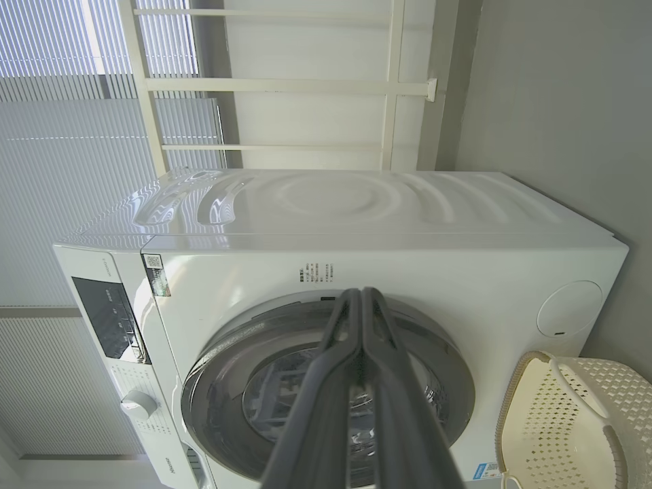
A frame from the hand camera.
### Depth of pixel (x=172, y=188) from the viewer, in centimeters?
About 64.1 cm.

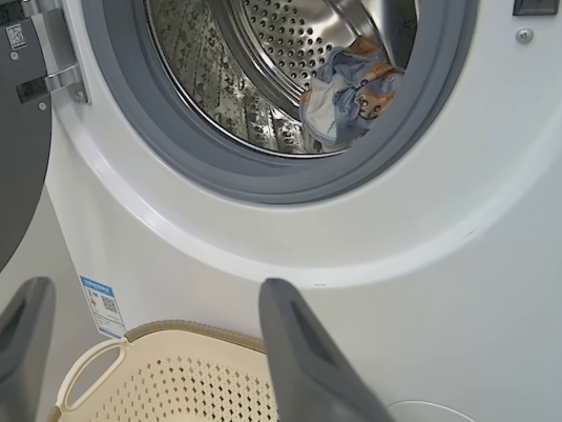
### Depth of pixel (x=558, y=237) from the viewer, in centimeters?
About 36.3 cm.

